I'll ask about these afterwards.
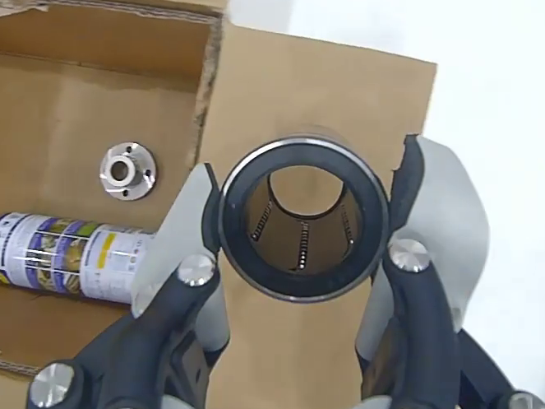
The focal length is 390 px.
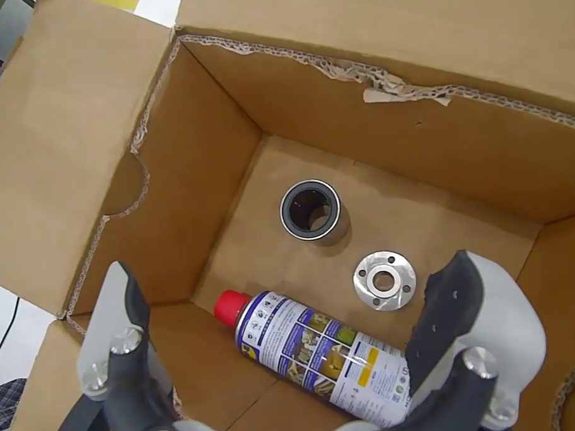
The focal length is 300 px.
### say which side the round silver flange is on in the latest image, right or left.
right

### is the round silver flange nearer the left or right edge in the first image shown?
left

